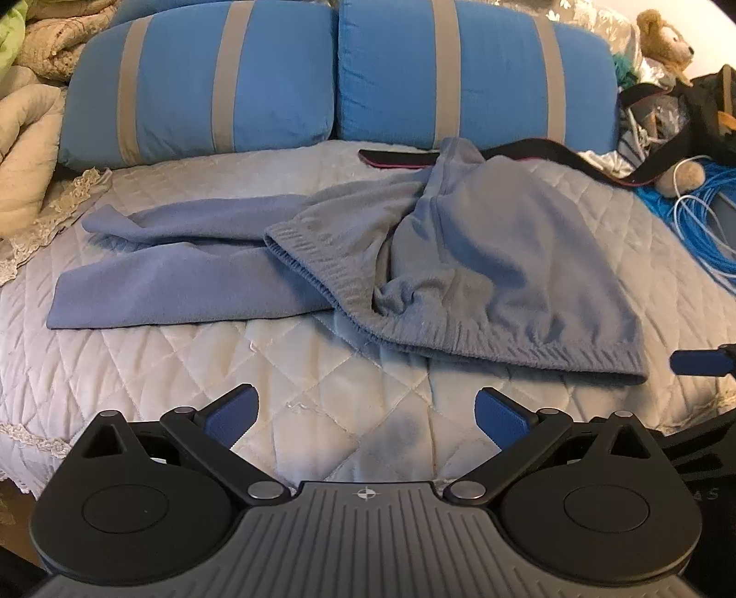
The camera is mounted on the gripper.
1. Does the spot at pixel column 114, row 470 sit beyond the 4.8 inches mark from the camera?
nope
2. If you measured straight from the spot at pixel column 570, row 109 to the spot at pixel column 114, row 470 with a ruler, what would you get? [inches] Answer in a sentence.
The straight-line distance between the spot at pixel column 570, row 109 and the spot at pixel column 114, row 470 is 30.0 inches.
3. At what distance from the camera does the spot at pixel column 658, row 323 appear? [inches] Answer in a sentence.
The camera sees the spot at pixel column 658, row 323 at a depth of 9.4 inches.
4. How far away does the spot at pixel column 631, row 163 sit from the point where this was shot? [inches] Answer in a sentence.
The camera is separated from the spot at pixel column 631, row 163 by 19.9 inches.
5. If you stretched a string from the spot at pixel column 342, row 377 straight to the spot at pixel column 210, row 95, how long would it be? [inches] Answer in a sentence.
The actual distance between the spot at pixel column 342, row 377 and the spot at pixel column 210, row 95 is close to 22.0 inches.
